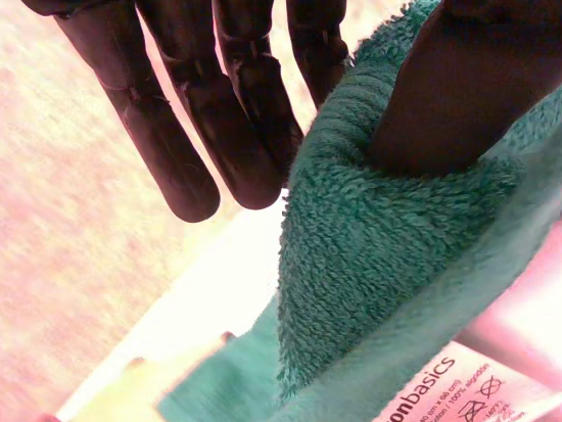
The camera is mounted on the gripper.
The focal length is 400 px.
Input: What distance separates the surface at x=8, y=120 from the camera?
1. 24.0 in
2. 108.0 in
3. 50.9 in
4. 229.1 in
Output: 1
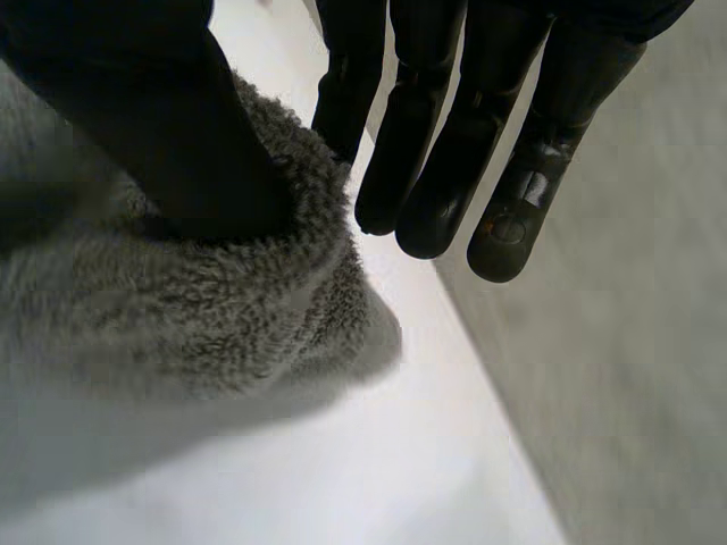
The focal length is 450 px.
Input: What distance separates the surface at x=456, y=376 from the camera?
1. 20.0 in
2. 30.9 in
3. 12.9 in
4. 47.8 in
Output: 1
